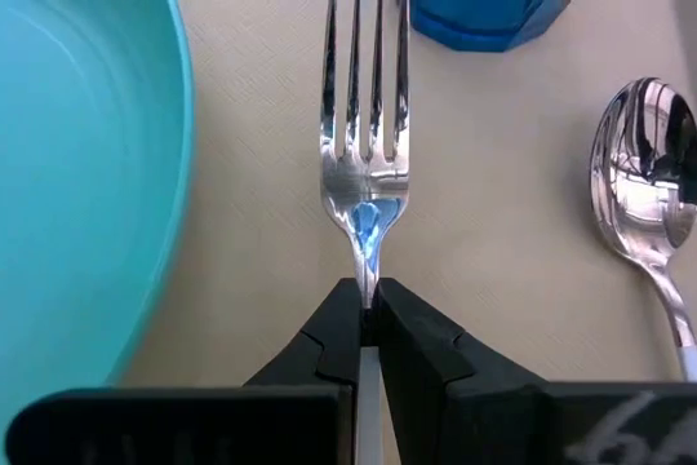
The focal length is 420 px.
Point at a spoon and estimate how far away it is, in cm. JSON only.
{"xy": [646, 160], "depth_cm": 12.0}
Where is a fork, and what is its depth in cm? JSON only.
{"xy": [365, 178], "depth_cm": 10.9}
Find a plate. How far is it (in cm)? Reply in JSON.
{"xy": [58, 75], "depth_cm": 14.5}
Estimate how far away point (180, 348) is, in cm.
12.4
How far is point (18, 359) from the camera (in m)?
0.117
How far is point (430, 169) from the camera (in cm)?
13.7
